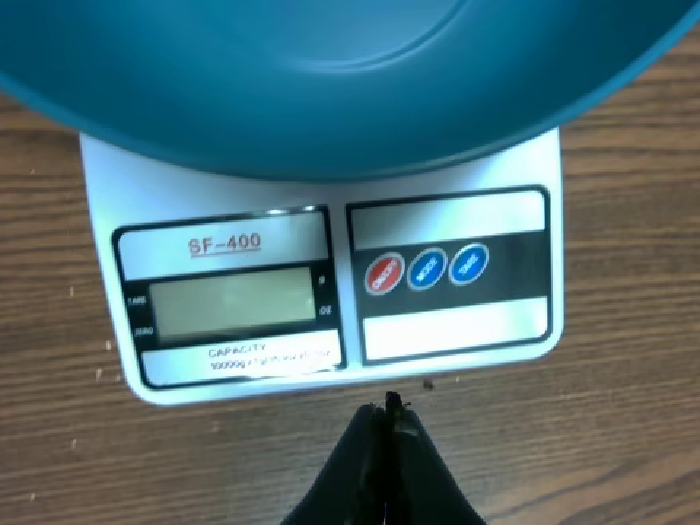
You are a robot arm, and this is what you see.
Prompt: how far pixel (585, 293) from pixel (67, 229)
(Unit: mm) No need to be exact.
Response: about 192 mm

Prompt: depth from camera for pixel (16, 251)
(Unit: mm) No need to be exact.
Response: about 175 mm

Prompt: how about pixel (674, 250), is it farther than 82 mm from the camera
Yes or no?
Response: yes

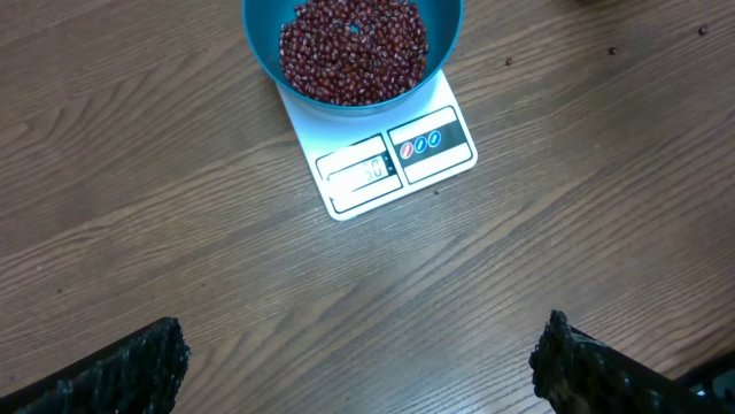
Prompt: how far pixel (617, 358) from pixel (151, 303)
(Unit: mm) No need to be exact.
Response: about 385 mm

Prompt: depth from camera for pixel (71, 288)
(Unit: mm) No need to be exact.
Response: about 355 mm

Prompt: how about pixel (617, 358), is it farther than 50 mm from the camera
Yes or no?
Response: yes

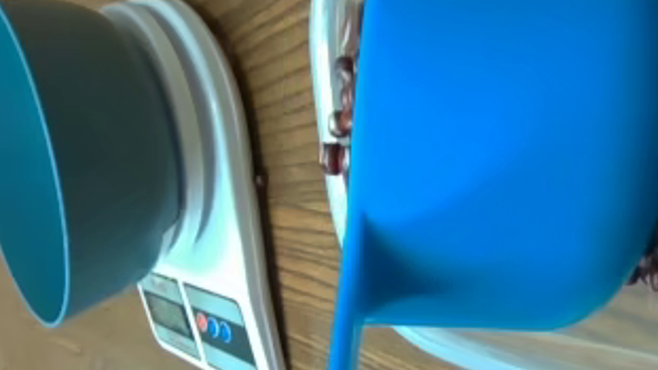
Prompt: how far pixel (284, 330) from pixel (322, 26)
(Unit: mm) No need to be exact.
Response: about 221 mm

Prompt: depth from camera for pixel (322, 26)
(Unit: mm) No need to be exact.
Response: about 176 mm

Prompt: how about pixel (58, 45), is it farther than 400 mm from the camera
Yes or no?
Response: no

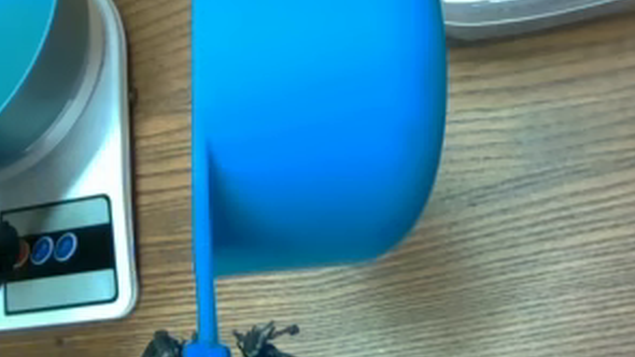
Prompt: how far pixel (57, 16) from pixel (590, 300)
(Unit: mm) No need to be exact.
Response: about 264 mm

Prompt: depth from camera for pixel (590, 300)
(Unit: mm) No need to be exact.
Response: about 323 mm

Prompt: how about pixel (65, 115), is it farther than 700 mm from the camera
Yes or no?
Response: no

